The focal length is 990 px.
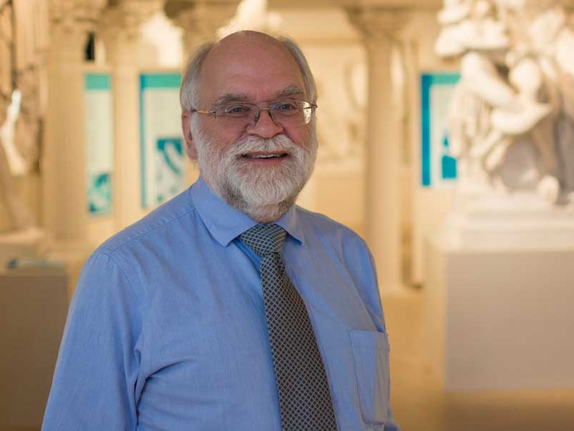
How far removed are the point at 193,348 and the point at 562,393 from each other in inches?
206

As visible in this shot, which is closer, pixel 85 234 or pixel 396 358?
pixel 396 358

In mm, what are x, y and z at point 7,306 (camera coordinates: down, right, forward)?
(560, -1725, 6052)

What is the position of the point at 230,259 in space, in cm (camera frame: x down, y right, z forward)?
(10, -13, 233)

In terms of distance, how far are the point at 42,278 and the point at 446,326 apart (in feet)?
9.02

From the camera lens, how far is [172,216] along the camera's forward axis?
2.33 metres

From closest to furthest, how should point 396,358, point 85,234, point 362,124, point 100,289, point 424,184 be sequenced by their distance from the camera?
point 100,289, point 396,358, point 85,234, point 424,184, point 362,124

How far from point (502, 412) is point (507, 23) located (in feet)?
9.10

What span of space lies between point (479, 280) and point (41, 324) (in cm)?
295

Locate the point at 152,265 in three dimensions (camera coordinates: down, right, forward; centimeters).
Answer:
(11, -30, 221)

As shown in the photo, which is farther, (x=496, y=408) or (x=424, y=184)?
(x=424, y=184)

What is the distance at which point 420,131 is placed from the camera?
1157cm

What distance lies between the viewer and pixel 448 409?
6.48m

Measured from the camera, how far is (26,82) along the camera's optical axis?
6.59m

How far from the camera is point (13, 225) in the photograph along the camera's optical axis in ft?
22.3

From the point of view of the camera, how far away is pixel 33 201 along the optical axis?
37.0ft

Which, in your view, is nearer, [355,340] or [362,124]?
[355,340]

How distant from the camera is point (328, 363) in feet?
7.72

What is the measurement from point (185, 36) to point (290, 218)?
915 centimetres

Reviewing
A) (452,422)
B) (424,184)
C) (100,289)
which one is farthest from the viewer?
(424,184)

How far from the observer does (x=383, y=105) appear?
36.4 feet

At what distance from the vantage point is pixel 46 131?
10.3 metres

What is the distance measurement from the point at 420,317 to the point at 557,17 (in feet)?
11.8
